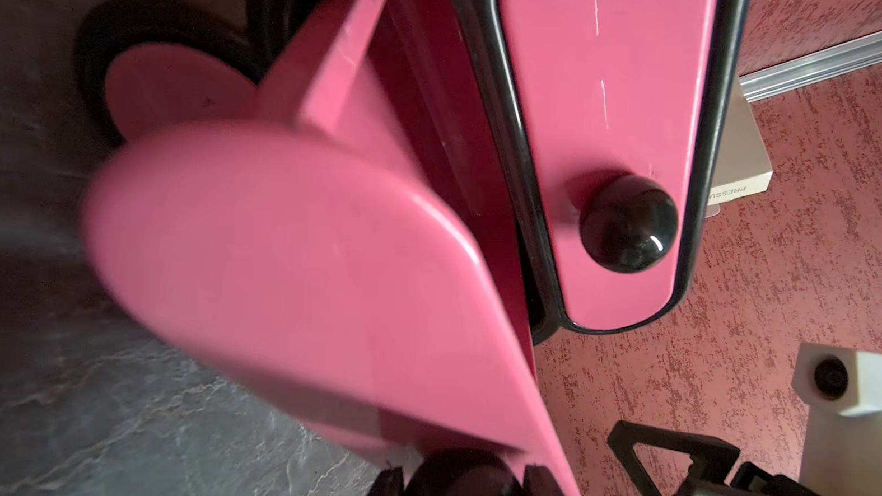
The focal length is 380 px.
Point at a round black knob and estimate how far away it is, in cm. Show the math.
Pixel: (630, 213)
Opposite edges: (594, 194), (663, 256)
Span in pixels = √((663 − 594)² + (256 − 194)²) = 93 px
True span ≈ 2.8 cm
Distance = focal length × true span ÷ span in pixels = 380 × 2.8 ÷ 93 = 11.4 cm
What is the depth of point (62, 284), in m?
0.101
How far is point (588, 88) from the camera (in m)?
0.105
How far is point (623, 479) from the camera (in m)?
0.637
